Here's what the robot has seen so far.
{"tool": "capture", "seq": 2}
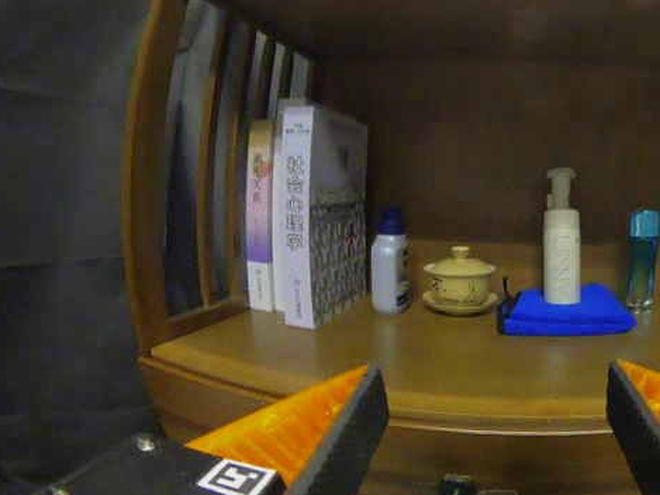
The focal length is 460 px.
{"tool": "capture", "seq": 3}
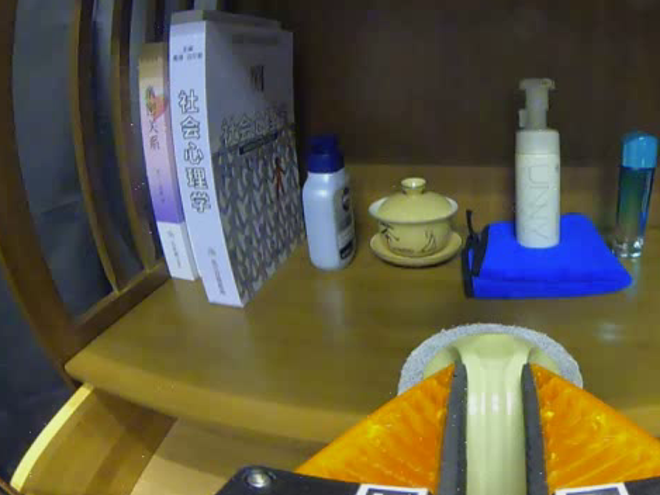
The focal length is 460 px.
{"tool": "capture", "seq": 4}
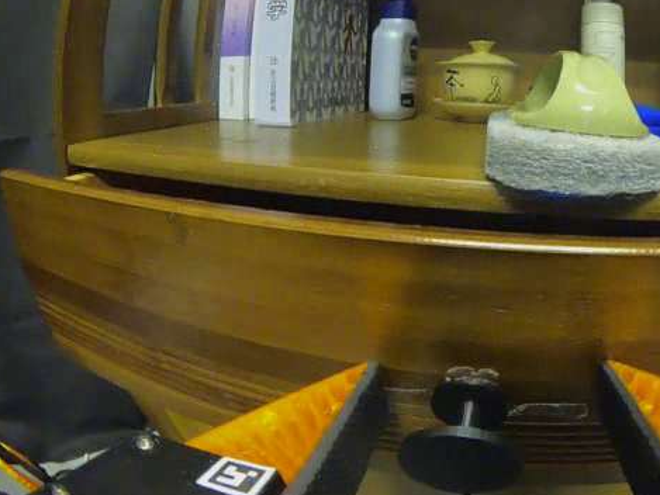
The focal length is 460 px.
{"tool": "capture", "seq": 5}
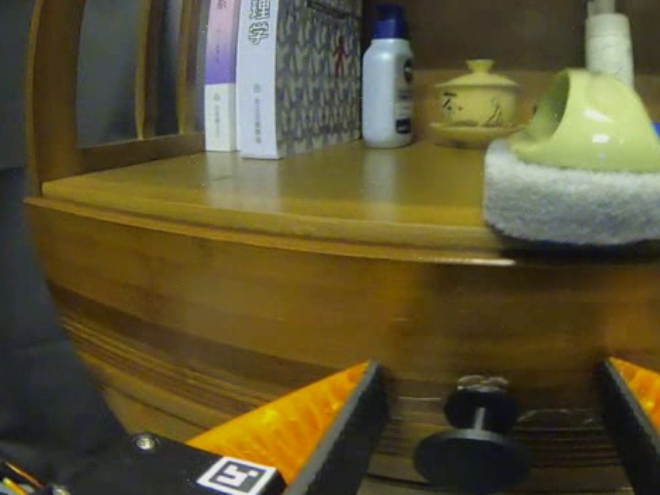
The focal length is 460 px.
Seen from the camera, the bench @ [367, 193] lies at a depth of 0.21 m.
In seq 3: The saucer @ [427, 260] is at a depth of 0.40 m.
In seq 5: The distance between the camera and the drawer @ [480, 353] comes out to 0.15 m.
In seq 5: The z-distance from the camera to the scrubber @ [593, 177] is 0.12 m.
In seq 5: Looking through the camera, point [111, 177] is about 0.27 m away.
